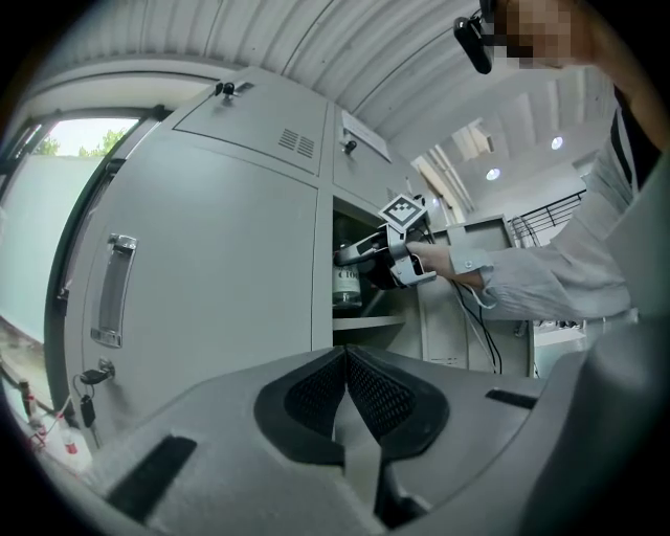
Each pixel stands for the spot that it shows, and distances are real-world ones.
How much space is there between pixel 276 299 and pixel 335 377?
109 mm

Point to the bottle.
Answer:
(347, 285)

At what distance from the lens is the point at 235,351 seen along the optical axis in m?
0.13

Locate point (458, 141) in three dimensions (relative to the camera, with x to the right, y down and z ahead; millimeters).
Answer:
(3020, -3248, 2850)

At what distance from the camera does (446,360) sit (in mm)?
290

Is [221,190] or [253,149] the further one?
[253,149]

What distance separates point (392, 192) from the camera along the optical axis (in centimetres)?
41.5

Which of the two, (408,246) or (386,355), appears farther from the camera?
(408,246)

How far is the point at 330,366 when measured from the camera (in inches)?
3.41

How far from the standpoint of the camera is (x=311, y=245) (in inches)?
8.44

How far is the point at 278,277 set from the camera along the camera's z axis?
0.18 meters

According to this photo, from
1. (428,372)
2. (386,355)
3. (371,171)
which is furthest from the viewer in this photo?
(371,171)

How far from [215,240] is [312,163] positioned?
0.710 feet

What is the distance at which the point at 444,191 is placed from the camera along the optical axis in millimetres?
4173

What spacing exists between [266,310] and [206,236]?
0.341 ft

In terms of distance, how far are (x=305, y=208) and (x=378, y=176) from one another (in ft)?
0.94

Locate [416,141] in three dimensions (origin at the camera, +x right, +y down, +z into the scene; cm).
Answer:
(72.8, -121.5, 119.9)

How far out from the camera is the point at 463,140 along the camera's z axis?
9.121ft
